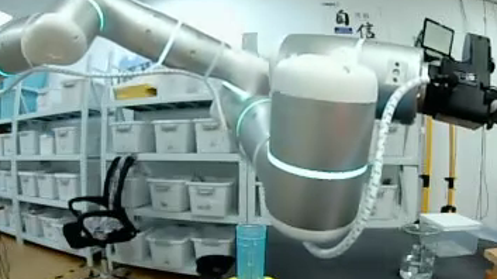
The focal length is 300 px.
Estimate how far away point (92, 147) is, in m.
2.34
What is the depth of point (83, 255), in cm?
231.3
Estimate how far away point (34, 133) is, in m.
2.37
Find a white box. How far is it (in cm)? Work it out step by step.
Pixel: (213, 195)
Edge pixels: (188, 200), (232, 197)
Apparent size = √((232 − 188)² + (200 − 197)²) = 44 px
Actual size ≈ 30.0 cm
Distance from the camera = focal length × actual size / apparent size = 300 × 30.0 / 44 = 204.5 cm
